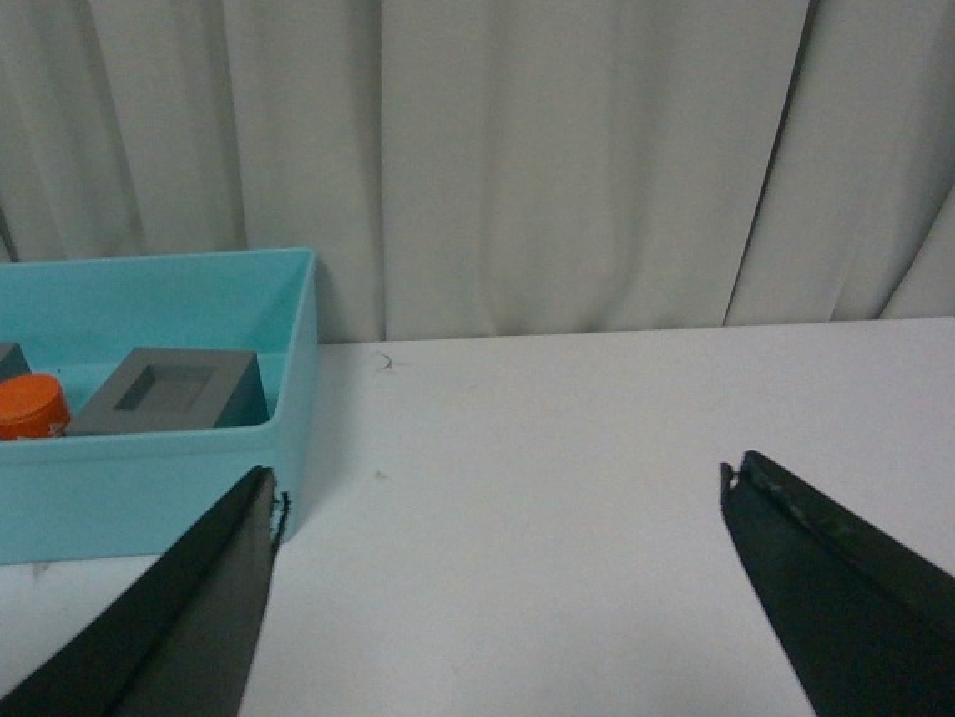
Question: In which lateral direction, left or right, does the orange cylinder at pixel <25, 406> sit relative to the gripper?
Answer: left

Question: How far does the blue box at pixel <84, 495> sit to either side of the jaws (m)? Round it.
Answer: left: 0.20 metres

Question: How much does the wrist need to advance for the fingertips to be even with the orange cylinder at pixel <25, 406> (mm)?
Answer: 254 millimetres

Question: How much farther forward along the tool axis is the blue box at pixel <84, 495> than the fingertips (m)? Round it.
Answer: 0.20 metres

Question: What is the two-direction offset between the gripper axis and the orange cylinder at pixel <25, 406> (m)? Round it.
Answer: left: 0.26 metres / down: 0.18 metres

